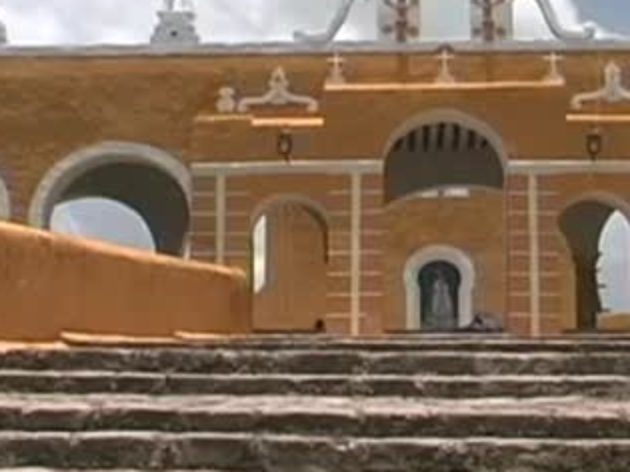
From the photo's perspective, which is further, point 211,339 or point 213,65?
point 213,65

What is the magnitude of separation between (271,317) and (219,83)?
258 inches

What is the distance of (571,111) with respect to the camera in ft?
55.3

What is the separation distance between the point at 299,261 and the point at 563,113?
353 inches

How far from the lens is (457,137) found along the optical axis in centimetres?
1880

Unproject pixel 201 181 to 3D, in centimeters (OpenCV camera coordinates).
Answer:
(-129, -63, 1702)

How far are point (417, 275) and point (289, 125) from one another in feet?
27.5

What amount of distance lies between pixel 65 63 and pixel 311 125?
3856 mm

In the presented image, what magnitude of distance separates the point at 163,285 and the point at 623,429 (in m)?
5.89

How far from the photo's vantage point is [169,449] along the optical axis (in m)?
5.19

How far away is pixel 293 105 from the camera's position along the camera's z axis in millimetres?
17634

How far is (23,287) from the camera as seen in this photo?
314 inches

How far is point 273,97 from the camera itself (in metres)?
17.6

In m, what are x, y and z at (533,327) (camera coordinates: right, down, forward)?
(2.38, 1.00, 16.19)

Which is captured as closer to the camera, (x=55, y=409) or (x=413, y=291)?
(x=55, y=409)

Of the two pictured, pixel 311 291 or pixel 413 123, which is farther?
pixel 311 291

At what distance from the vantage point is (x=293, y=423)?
214 inches

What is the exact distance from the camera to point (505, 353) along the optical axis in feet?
23.6

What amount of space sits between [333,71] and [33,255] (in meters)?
10.3

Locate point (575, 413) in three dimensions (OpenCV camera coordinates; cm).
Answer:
(97, 66, 552)

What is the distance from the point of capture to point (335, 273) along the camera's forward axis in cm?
1654

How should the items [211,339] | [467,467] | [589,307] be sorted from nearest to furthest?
[467,467], [211,339], [589,307]

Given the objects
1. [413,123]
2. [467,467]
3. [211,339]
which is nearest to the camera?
[467,467]
